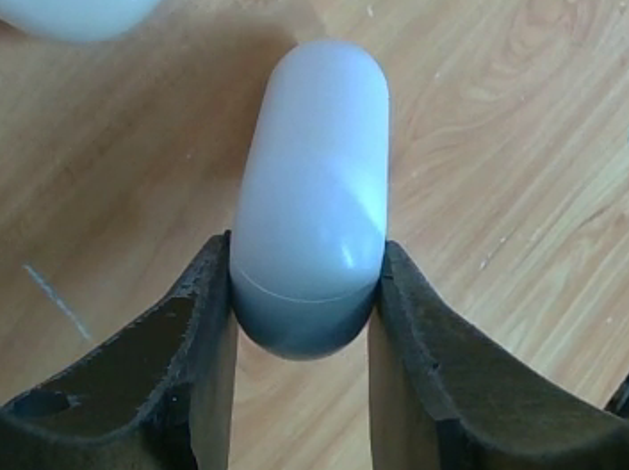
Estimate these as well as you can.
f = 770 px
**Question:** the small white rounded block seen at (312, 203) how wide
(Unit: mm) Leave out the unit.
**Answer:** 24

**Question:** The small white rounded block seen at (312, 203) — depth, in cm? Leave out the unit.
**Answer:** 11.8

